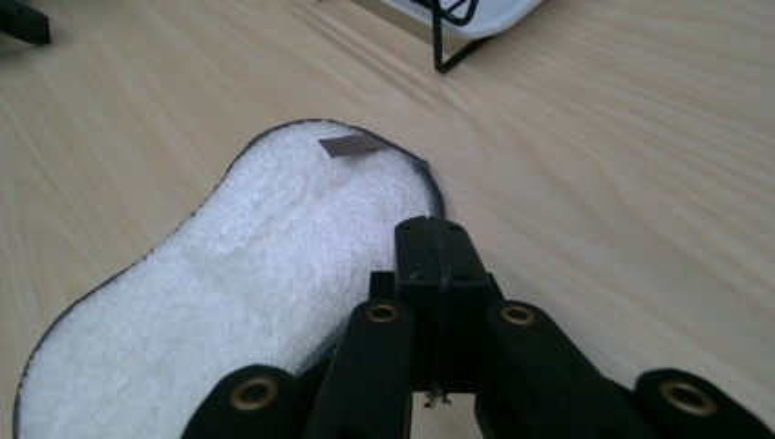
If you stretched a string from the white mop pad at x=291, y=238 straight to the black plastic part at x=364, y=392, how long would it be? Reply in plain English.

Close to 3.8 in.

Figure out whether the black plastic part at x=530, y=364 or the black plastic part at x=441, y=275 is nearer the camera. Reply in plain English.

That's the black plastic part at x=530, y=364.

